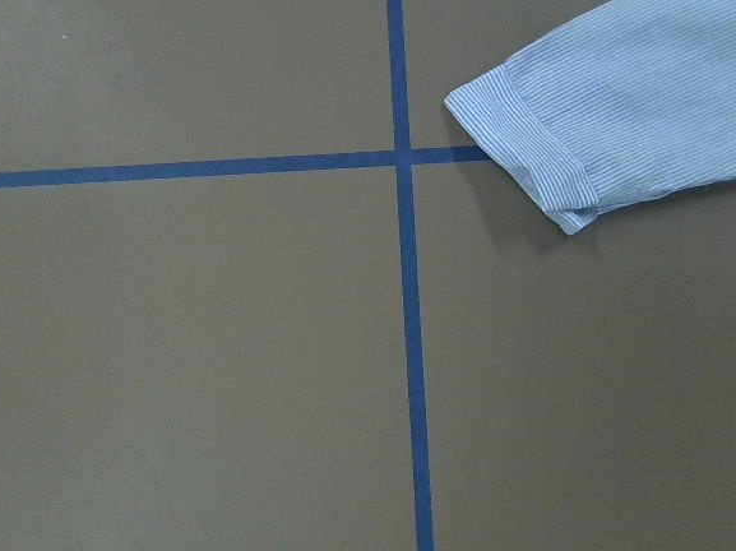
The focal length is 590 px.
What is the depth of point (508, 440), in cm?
35.8
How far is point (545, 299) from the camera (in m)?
0.36
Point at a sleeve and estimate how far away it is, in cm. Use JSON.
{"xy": [610, 116], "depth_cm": 36.8}
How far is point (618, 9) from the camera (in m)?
0.37
